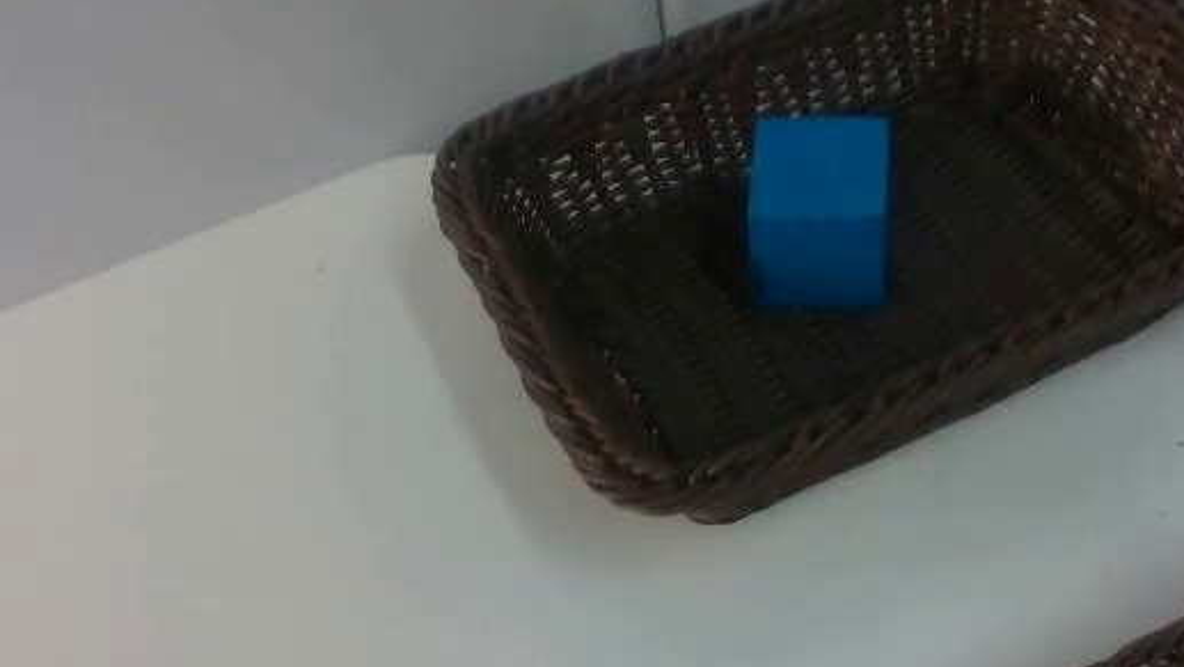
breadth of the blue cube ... 48mm.
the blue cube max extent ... 68mm.
